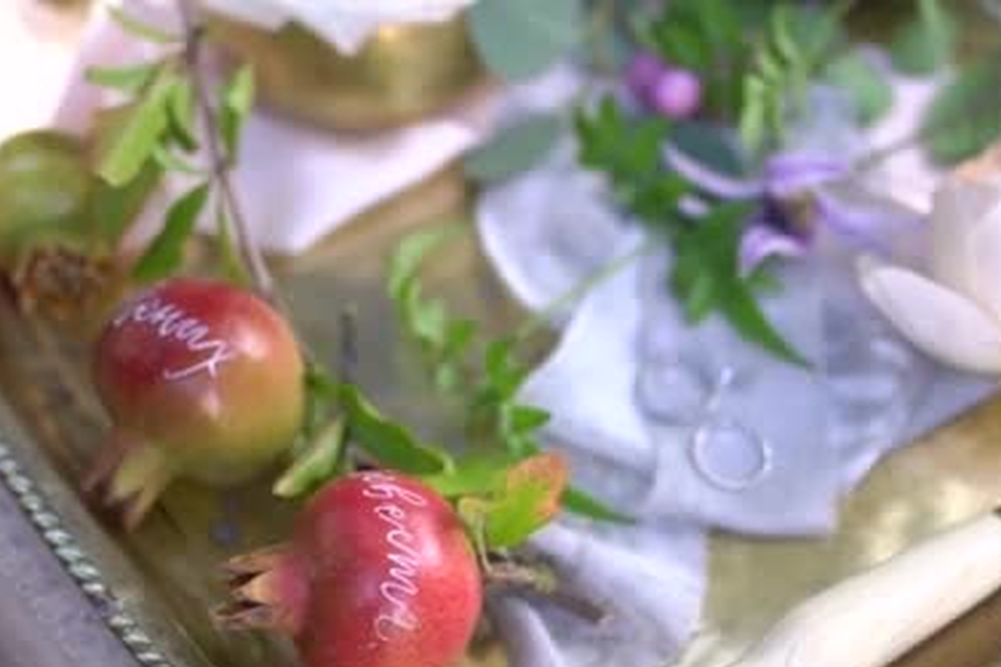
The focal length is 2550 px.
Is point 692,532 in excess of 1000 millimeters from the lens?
nope
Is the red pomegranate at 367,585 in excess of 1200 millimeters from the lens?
nope
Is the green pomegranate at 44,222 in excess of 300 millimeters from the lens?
yep
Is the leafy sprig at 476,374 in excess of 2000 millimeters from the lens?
nope
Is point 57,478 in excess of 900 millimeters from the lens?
nope
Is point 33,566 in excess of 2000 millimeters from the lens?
nope
